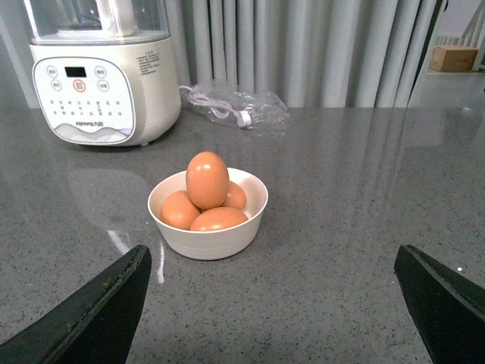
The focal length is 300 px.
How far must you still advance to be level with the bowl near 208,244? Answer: The bowl near 208,244 is 12.6 cm ahead.
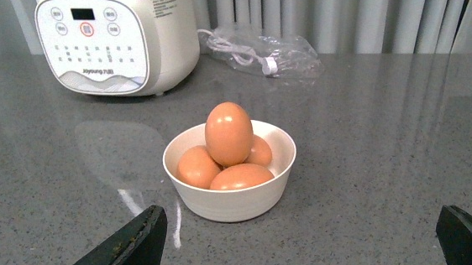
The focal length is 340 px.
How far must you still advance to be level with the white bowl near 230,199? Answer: The white bowl near 230,199 is 12.4 cm ahead.
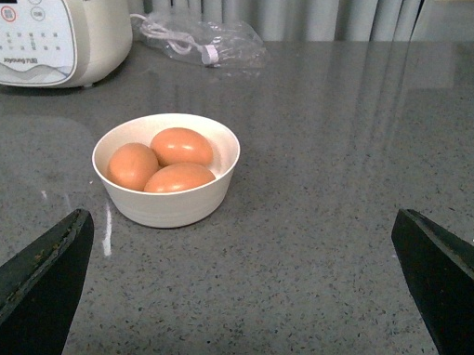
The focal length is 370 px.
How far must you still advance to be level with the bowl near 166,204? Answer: The bowl near 166,204 is 12.4 cm ahead.
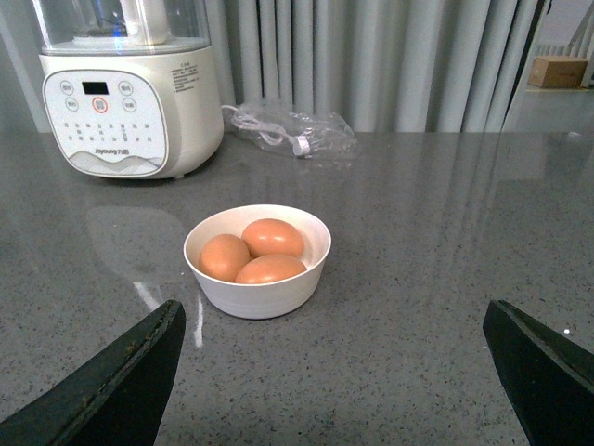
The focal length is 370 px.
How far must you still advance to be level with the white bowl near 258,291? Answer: The white bowl is 12.3 cm ahead.
